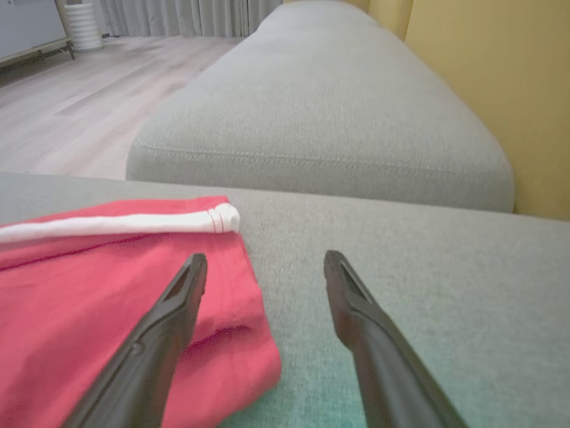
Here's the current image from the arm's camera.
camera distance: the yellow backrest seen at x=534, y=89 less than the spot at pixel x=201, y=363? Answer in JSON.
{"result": false}
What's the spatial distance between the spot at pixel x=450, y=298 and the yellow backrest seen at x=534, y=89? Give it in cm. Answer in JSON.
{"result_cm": 44.1}
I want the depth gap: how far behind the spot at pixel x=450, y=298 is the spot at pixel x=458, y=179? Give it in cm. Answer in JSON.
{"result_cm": 21.8}
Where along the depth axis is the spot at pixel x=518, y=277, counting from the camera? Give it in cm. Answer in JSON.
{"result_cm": 18.2}
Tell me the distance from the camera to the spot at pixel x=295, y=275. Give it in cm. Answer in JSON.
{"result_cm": 16.7}
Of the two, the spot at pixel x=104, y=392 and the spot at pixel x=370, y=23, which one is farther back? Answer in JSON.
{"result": "spot at pixel x=370, y=23"}
